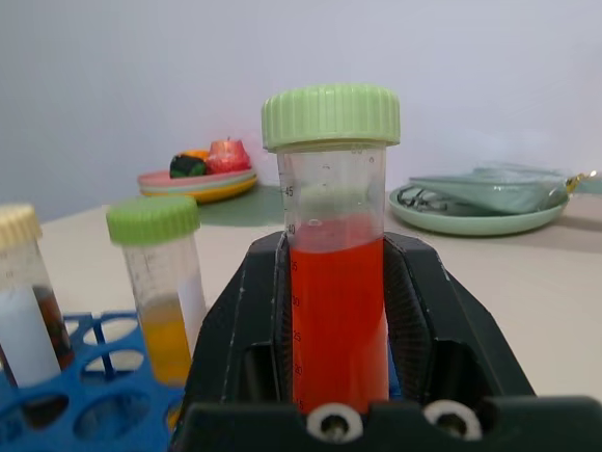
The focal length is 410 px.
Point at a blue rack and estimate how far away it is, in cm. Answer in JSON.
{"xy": [106, 445], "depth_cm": 13.1}
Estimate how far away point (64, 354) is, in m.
0.179
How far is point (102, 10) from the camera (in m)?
0.785
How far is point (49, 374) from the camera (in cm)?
17.2
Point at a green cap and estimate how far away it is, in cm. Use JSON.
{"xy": [329, 112], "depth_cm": 7.9}
